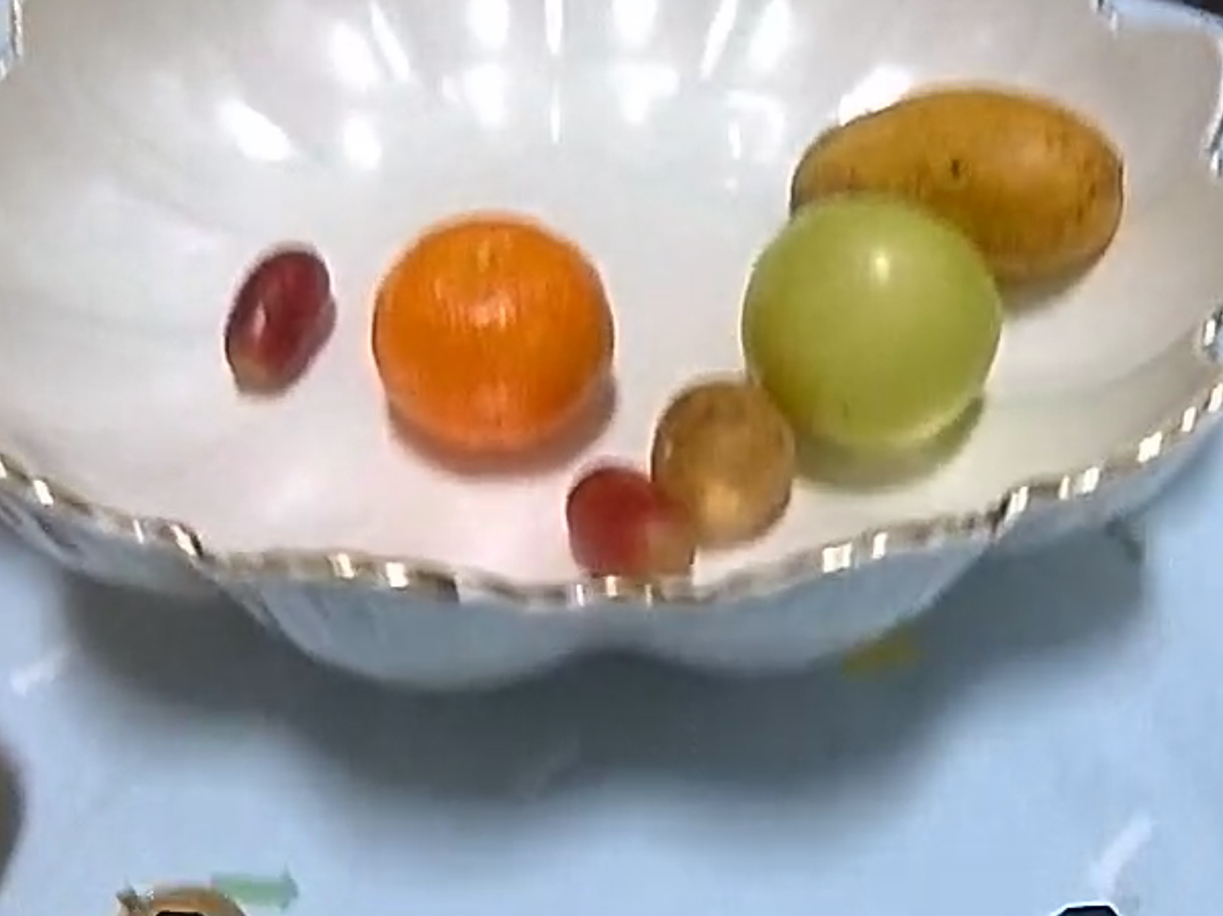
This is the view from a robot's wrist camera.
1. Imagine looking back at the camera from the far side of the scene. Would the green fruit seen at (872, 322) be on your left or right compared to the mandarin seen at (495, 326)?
Left
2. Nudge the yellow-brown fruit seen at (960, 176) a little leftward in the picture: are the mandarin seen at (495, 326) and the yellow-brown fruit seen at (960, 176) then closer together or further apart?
Closer together
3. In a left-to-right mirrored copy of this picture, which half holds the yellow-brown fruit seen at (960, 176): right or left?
Left
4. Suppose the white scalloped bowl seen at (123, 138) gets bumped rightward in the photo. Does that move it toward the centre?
Yes
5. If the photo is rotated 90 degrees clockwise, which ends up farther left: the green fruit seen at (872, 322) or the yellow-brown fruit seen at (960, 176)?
The green fruit
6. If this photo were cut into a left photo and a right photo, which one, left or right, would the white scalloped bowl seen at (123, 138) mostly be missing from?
Right
